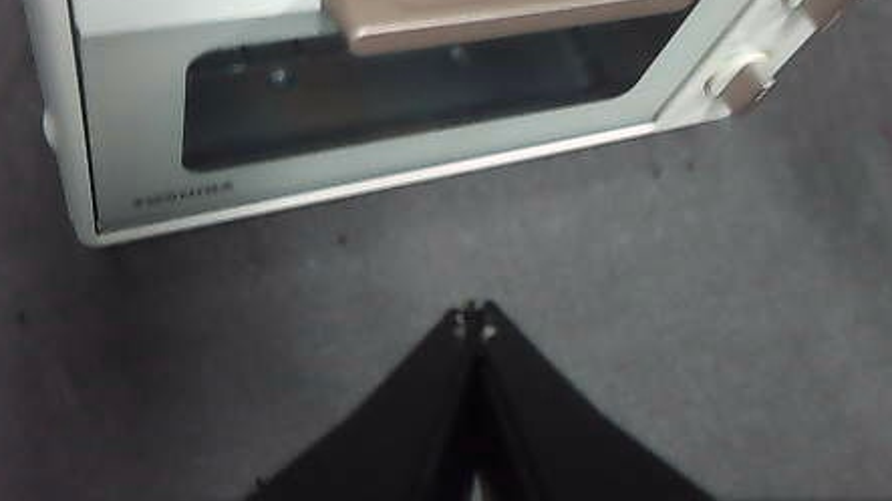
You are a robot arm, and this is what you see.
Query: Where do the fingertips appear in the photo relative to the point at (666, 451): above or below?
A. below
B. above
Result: B
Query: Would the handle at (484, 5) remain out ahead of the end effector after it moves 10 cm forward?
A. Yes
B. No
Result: A
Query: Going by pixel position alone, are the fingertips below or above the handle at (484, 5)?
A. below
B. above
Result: A
